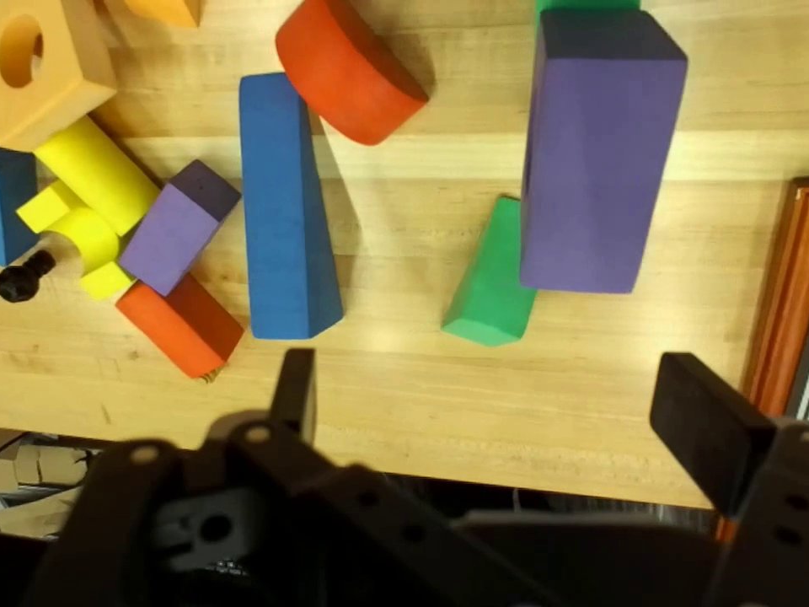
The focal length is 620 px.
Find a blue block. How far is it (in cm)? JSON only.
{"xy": [295, 300], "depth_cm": 35.3}
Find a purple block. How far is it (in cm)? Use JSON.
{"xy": [190, 209], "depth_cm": 35.7}
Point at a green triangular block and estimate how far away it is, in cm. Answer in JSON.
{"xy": [490, 308], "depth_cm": 34.0}
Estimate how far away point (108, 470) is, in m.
0.101
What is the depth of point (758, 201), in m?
0.326
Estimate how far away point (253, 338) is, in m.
0.457
